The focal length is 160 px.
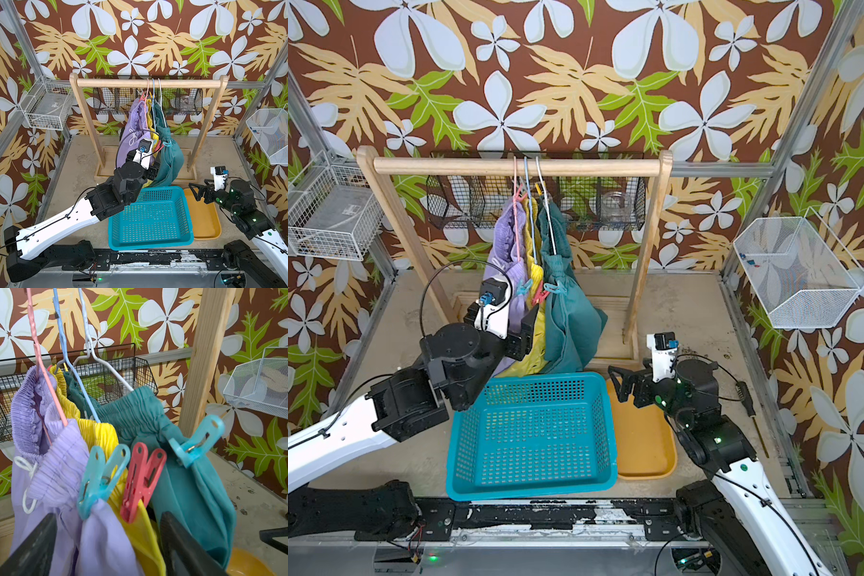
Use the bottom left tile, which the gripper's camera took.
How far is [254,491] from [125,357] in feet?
2.003

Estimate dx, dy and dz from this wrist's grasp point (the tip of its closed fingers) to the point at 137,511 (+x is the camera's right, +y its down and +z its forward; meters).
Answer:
(0.015, 0.005, 0.027)

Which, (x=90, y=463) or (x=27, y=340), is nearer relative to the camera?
(x=90, y=463)

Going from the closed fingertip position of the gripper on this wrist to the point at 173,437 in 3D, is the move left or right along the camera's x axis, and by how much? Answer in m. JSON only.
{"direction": "right", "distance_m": 0.041}

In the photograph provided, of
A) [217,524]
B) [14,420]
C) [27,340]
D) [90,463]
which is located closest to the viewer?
[90,463]

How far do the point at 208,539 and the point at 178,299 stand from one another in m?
0.674

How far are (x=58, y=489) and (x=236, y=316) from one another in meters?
0.789

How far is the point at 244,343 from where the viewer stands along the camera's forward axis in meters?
0.656

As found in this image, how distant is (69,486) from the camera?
107 millimetres

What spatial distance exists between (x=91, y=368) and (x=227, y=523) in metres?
0.492

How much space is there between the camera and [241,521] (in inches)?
21.56

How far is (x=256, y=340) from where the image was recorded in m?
0.623

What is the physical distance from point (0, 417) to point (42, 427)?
0.317 m

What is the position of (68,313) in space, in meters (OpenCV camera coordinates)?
(-0.210, -0.311, 0.414)

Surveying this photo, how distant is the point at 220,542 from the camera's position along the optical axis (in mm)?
130

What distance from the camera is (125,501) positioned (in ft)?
0.395

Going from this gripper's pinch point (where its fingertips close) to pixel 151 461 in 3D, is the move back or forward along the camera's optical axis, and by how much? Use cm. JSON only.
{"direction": "forward", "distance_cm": 3.7}

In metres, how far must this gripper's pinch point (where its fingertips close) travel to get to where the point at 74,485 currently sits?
0.035

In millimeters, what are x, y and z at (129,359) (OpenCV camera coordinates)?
(-53, -231, 552)

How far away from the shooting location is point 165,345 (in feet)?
2.083

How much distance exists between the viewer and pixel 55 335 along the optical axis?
416mm

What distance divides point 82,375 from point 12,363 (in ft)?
0.646

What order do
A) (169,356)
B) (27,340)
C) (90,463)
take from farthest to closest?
(169,356), (27,340), (90,463)

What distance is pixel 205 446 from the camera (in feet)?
0.385

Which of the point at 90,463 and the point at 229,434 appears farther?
the point at 229,434

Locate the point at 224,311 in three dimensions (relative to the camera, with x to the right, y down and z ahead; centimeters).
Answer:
(11.3, -16.4, 26.4)

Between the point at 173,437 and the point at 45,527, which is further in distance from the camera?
the point at 173,437
